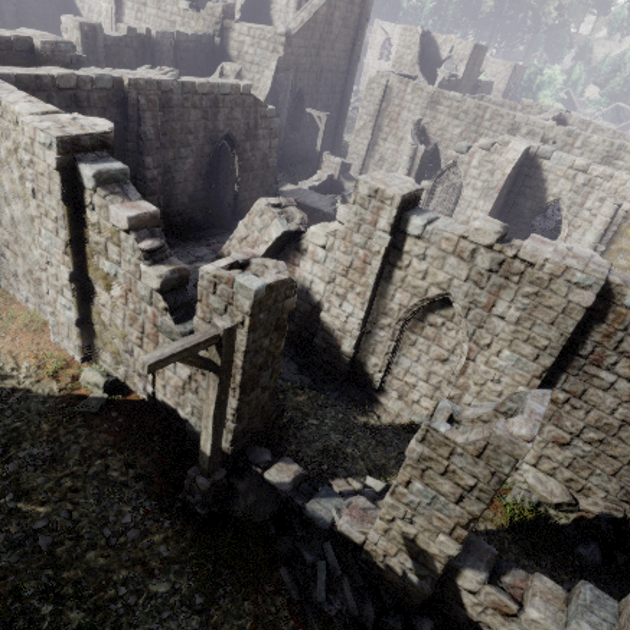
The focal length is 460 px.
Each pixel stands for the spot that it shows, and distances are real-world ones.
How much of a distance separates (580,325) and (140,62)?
26.4 metres

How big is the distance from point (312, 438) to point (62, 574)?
6.00 meters

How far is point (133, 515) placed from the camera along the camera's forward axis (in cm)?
919

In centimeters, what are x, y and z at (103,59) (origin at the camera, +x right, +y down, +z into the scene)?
(-1064, -1283, 2371)

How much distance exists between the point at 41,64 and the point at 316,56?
19938 millimetres

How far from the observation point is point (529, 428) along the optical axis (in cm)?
572

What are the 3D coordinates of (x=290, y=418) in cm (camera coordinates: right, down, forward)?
(-65, 281, 1243)

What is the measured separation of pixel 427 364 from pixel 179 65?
82.8ft

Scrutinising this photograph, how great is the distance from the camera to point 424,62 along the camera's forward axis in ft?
146

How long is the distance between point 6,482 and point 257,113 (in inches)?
672

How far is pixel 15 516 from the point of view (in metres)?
8.68

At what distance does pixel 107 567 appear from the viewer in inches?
325

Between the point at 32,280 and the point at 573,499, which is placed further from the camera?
the point at 32,280

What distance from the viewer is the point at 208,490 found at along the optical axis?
349 inches

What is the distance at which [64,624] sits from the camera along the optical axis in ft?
24.2

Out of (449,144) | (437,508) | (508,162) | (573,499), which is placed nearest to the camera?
(437,508)

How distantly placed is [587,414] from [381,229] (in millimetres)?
6461

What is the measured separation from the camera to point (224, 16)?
95.9 ft

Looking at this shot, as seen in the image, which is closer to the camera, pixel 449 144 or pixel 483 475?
pixel 483 475

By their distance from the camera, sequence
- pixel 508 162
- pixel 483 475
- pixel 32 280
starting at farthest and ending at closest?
pixel 508 162, pixel 32 280, pixel 483 475

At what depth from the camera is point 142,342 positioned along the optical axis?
10916mm

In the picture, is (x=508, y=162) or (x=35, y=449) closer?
(x=35, y=449)

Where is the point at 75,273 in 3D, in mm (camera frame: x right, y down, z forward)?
(-5649, -982, 11042)
